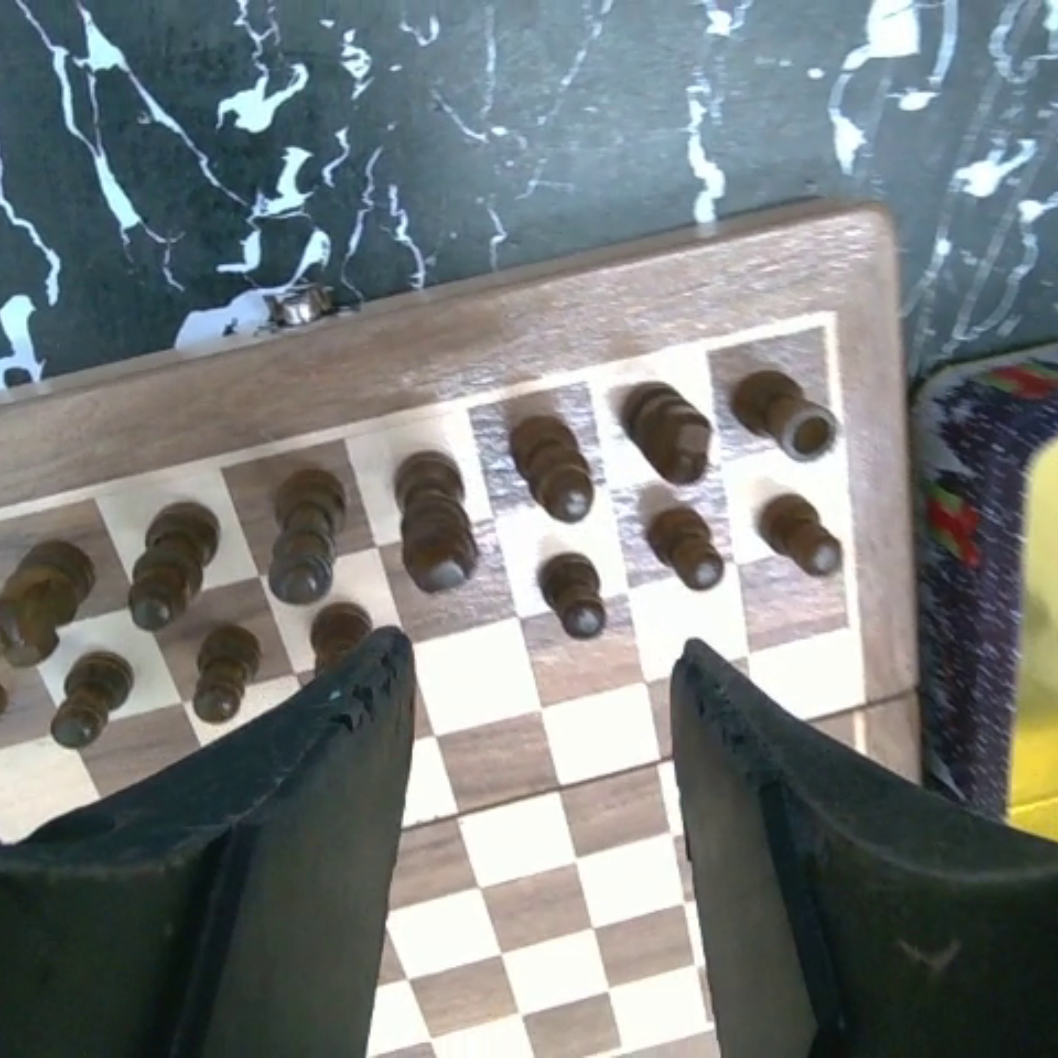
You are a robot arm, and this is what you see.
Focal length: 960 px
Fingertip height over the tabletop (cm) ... 12
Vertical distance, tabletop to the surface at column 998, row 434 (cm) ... 4
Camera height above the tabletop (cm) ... 25
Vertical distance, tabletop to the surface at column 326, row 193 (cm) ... 0
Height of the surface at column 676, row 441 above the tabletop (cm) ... 6
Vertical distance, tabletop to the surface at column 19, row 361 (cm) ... 0
